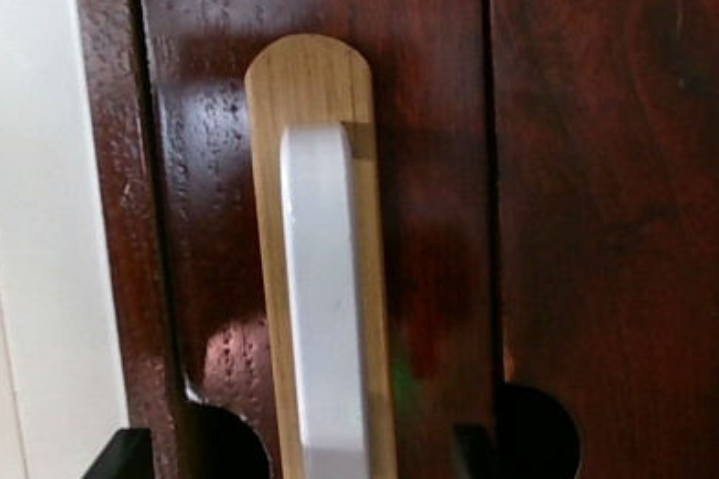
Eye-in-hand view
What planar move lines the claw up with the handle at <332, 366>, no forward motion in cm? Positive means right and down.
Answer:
0.9, -1.9
